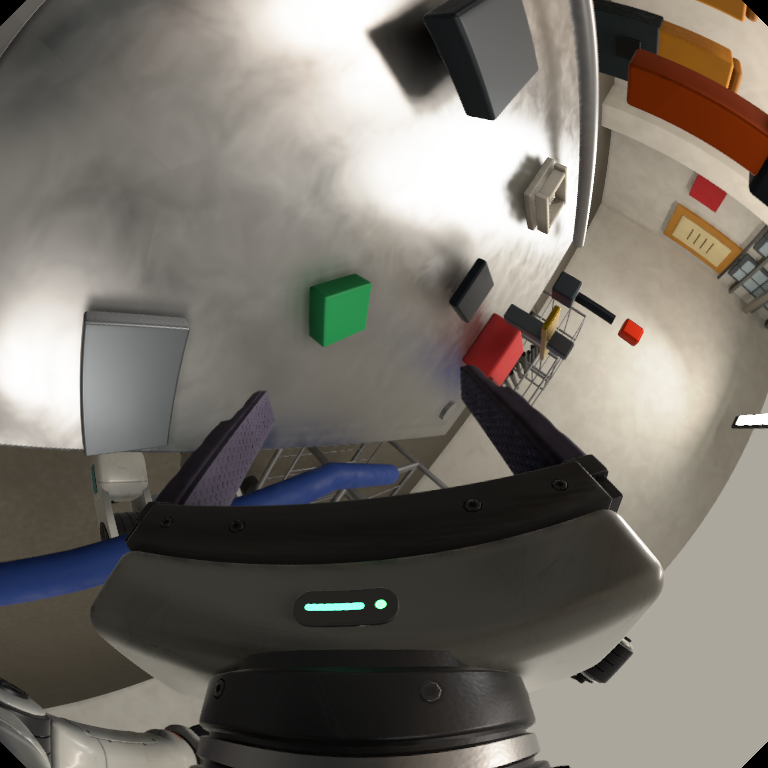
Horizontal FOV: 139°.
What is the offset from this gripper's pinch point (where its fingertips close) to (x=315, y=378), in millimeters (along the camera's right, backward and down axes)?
(-78, -206, -15)

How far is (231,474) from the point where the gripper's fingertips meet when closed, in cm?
10.2

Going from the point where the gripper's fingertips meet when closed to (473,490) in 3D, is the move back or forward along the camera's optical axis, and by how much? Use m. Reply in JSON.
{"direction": "back", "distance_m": 0.134}

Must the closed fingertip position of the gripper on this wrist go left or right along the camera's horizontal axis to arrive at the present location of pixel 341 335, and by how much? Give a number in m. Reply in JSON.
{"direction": "left", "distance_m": 0.035}

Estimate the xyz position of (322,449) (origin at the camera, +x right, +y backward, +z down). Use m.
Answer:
(-0.486, -2.435, 0.518)

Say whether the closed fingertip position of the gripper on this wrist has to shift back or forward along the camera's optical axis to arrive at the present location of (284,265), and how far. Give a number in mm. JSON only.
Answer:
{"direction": "forward", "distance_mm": 65}

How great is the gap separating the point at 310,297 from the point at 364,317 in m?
0.07

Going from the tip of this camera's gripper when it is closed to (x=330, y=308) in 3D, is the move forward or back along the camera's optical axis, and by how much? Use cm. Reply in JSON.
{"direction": "forward", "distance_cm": 10.4}

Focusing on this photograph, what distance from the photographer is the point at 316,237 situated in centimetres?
27.9

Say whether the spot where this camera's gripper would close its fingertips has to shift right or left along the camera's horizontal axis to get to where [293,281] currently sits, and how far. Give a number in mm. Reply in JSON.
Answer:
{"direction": "left", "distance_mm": 77}

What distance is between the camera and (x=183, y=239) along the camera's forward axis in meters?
0.19

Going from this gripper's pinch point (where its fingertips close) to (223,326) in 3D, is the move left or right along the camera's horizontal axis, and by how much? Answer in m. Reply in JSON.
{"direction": "left", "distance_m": 0.135}

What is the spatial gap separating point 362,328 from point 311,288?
0.09 metres

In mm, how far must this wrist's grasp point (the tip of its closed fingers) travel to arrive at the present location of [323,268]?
171

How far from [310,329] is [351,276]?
2.96 inches

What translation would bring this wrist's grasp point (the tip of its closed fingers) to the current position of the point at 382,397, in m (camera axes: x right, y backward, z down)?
(0.010, -0.393, 0.018)

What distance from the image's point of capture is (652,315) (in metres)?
4.62

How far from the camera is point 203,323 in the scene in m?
0.24

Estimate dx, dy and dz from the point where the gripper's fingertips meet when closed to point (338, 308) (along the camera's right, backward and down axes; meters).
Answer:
(-0.035, -0.113, -0.086)

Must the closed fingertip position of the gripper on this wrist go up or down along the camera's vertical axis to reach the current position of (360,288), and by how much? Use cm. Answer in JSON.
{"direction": "up", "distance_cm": 10.9}
